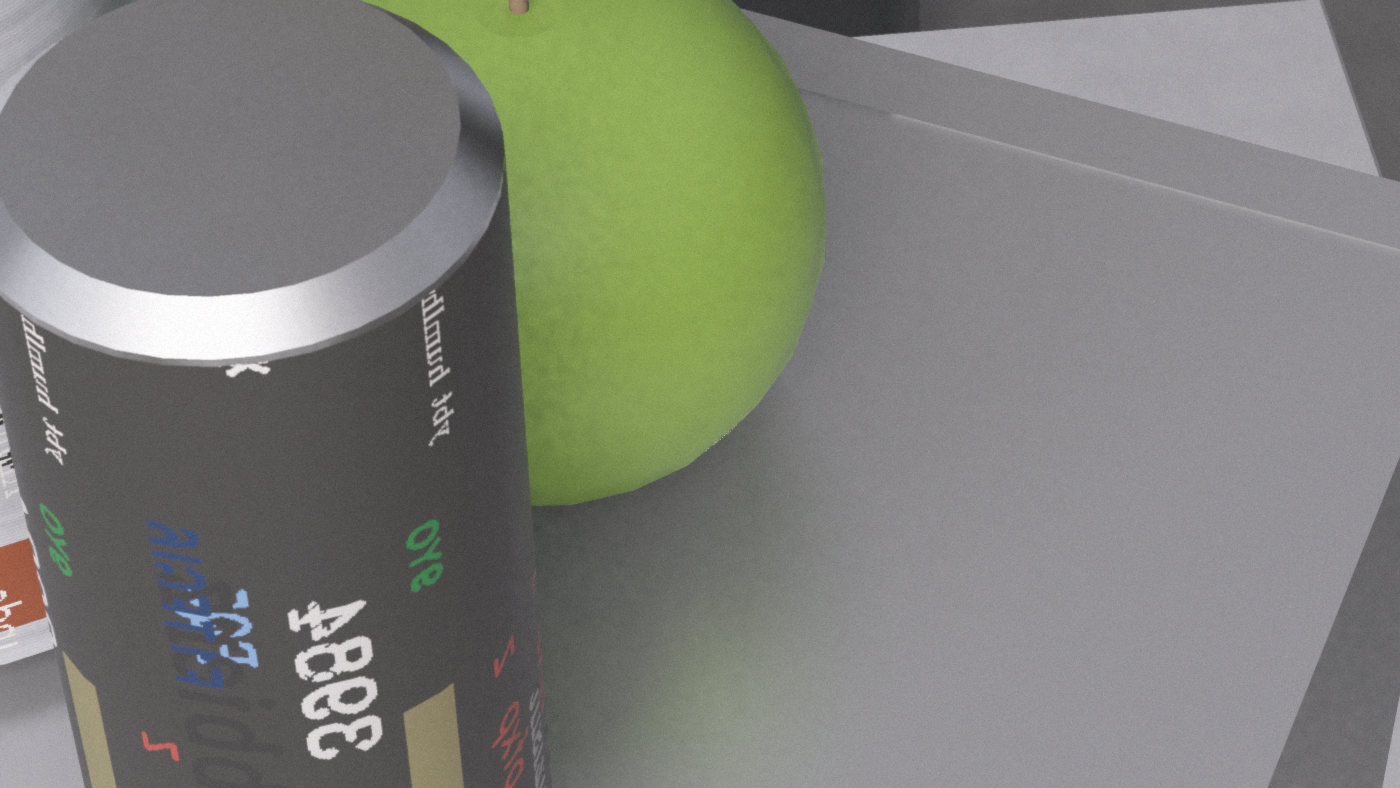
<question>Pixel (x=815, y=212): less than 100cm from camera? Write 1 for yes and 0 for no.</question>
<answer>1</answer>
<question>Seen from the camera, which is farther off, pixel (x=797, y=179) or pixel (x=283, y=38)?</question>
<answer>Pixel (x=797, y=179).</answer>
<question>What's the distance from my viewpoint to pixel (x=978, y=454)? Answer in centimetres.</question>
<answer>50.9cm.</answer>
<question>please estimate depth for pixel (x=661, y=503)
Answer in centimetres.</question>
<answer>50.4cm.</answer>
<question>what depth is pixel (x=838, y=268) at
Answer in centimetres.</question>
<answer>53.5cm.</answer>
